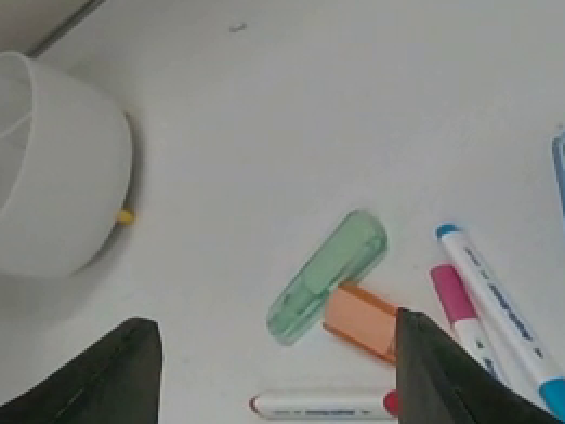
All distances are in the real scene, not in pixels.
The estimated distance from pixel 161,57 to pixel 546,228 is 35.2 centimetres.
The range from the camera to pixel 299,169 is 48.9 centimetres.
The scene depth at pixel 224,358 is 49.0 centimetres.
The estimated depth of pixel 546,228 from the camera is 36.6 centimetres.
